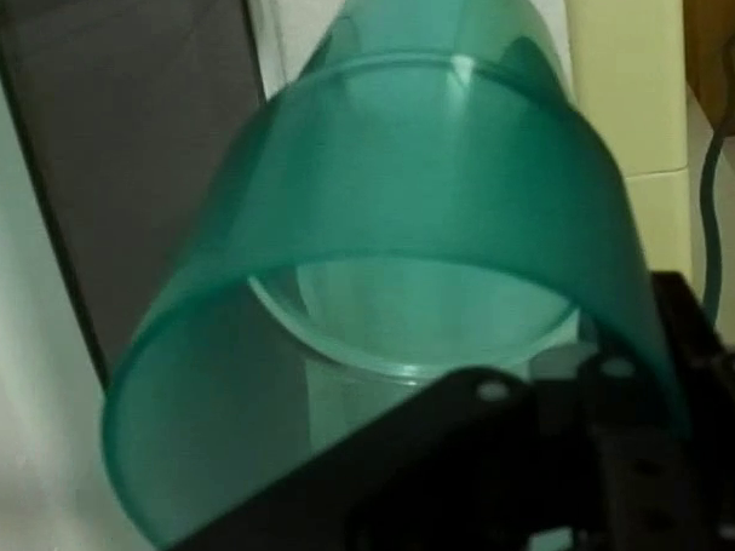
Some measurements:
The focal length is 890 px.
Judging by eye, the spot at (616, 103) is 419 millimetres from the camera.
The distance between the lens and the spot at (102, 23) is 297 millimetres.
Along the optical axis, the spot at (23, 138) lies beyond the spot at (591, 314) by 103 millimetres.
The range from the camera to the spot at (168, 143) is 357 millimetres.
The direct distance between the spot at (139, 35) and the spot at (616, 103) works out to 222 millimetres.
The spot at (70, 419) is at a depth of 241 millimetres.
Seen from the camera, the spot at (139, 35) lies at a depth of 326 millimetres.
